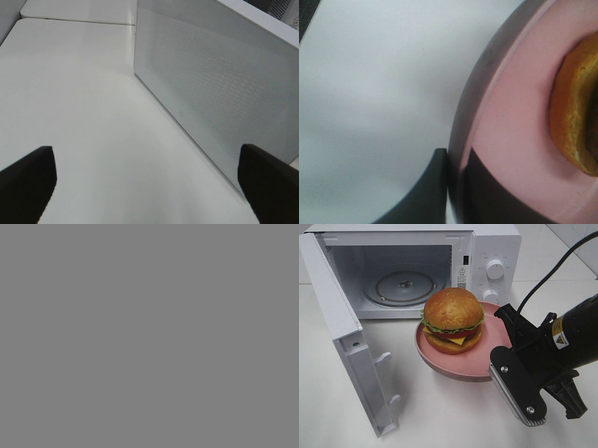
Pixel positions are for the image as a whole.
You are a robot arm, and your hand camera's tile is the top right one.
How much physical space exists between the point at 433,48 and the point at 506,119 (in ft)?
0.379

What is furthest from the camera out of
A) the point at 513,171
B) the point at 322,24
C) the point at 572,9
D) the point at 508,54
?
the point at 322,24

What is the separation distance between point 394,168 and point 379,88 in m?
0.087

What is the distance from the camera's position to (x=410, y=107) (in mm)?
225

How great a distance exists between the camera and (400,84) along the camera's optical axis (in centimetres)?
21.4

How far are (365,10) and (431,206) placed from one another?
6.52 inches

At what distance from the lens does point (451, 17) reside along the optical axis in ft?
0.701

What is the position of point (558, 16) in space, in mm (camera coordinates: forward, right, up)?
(114, 53, 42)

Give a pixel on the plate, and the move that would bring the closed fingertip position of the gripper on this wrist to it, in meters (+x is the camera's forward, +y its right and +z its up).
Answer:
(518,117), offset (0.011, 0.039, 0.024)

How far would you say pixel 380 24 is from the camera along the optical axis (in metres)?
0.192

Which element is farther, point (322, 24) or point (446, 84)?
point (446, 84)

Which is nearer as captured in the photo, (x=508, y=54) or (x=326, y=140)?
(x=508, y=54)

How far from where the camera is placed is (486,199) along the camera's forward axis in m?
0.073

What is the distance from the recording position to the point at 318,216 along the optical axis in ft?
0.724

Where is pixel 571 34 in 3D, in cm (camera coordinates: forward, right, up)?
(12.4, 6.5, 3.7)

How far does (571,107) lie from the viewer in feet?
0.426

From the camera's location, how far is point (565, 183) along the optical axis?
0.519 feet
